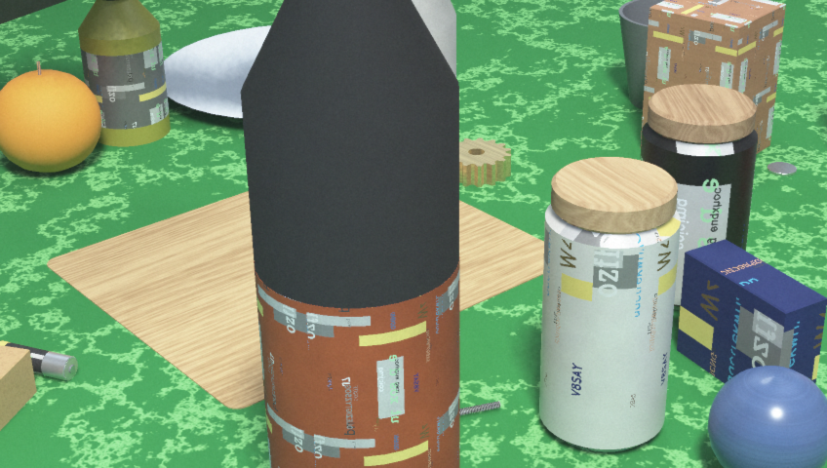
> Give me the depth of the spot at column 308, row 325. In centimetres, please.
55.8
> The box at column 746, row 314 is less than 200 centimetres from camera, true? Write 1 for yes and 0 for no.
1
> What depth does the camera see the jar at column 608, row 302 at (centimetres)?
67.2
